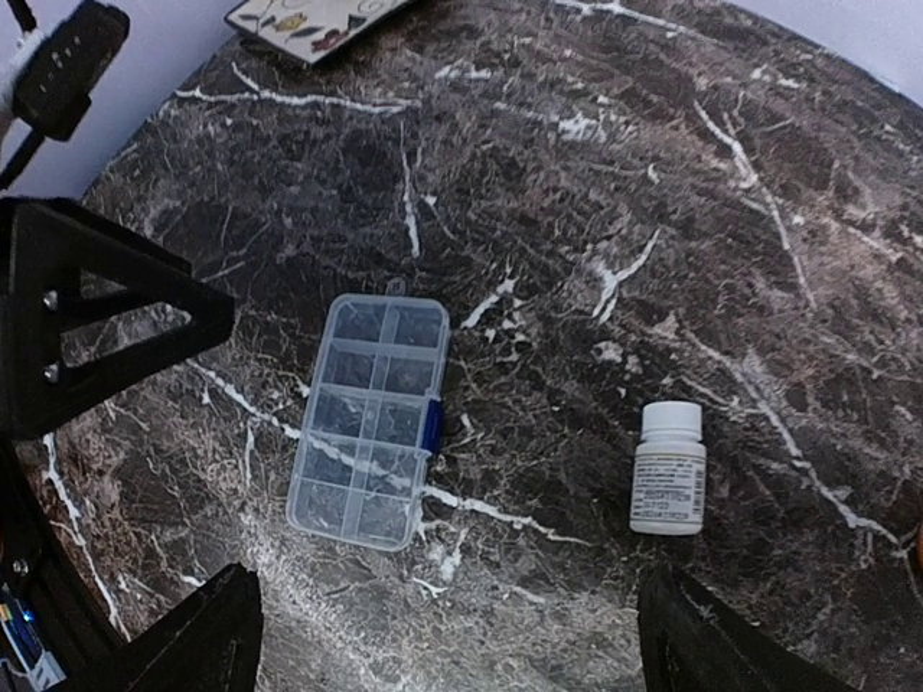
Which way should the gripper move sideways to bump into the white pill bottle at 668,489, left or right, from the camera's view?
right
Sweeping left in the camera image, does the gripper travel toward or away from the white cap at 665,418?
away from
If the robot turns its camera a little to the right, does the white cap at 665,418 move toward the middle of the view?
yes
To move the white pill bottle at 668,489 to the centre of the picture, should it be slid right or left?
left
